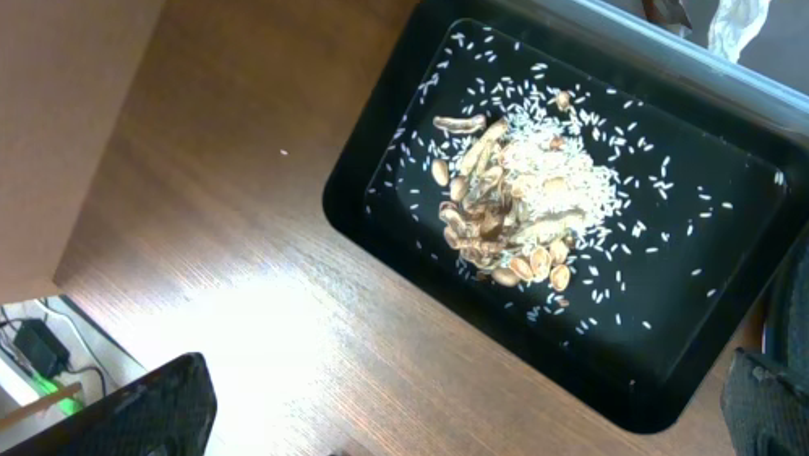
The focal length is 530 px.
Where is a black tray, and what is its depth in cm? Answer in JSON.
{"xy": [631, 364], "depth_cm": 34.2}
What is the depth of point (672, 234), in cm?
33.5
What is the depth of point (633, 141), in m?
0.345
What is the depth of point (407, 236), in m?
0.397
